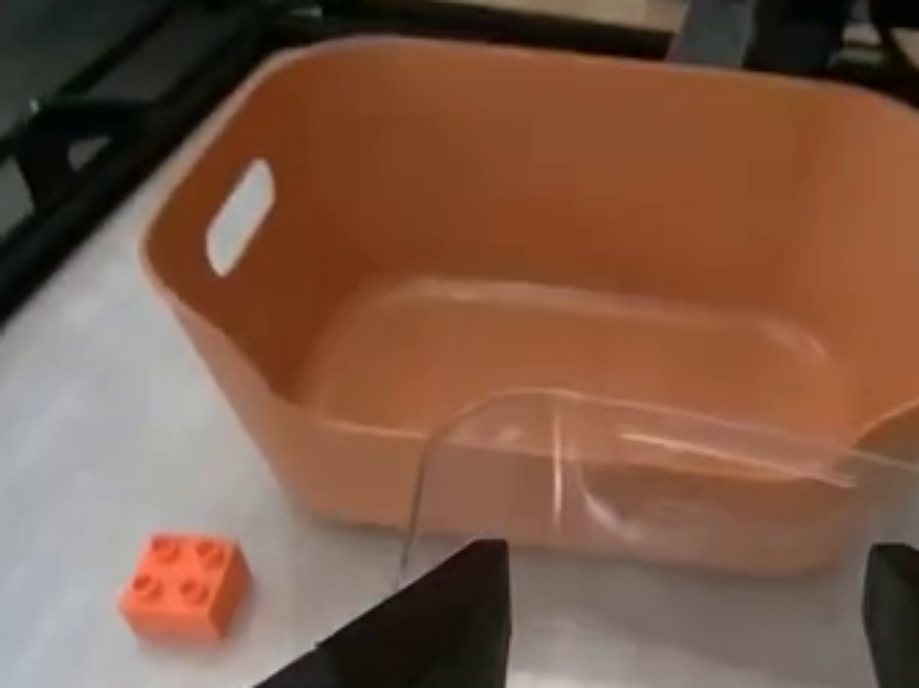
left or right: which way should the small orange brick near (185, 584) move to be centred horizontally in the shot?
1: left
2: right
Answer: 2
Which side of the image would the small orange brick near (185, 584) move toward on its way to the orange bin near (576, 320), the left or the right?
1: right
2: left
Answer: 1
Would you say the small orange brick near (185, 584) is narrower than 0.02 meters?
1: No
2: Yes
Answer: 1
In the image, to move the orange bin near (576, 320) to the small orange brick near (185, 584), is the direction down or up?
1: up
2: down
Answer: 2
